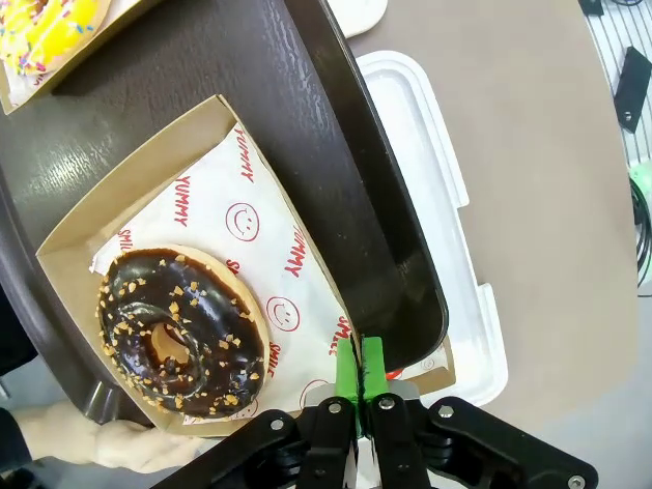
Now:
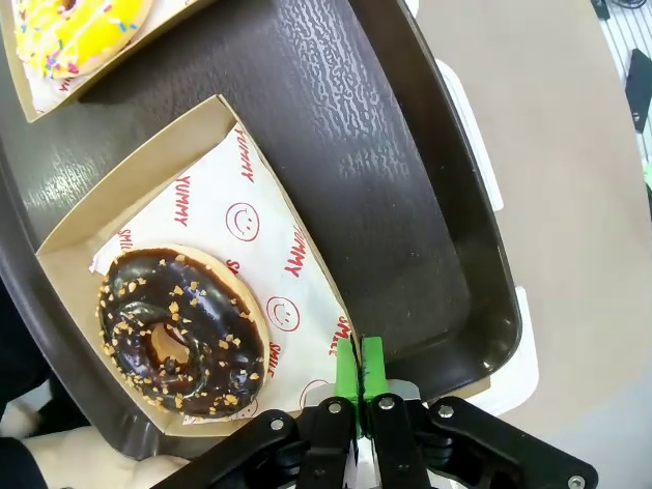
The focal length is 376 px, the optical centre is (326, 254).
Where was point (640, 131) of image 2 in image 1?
[632, 130]
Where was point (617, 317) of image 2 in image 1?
[594, 319]
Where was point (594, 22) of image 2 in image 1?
[577, 19]
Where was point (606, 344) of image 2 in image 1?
[583, 346]
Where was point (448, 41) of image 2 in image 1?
[419, 40]
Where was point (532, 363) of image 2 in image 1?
[501, 360]
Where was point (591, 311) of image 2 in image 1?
[566, 312]
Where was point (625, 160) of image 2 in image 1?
[606, 160]
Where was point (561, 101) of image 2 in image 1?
[537, 99]
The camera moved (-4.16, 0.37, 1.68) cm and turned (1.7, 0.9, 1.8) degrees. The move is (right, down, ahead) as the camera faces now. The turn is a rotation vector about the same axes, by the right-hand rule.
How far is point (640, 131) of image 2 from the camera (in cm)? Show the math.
In image 1: (632, 130)
Lens distortion: too large to triangulate
Depth by eye ≈ 47.0 cm
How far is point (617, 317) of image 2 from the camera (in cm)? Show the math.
In image 1: (594, 319)
Lens distortion: too large to triangulate
Depth by eye ≈ 43.0 cm
